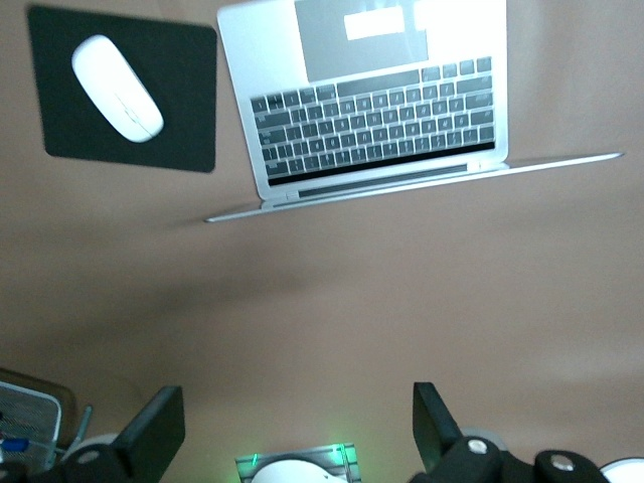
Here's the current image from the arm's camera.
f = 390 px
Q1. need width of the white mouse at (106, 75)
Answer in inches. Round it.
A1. 2 in.

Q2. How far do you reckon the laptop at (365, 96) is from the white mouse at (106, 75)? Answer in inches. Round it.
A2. 11 in.

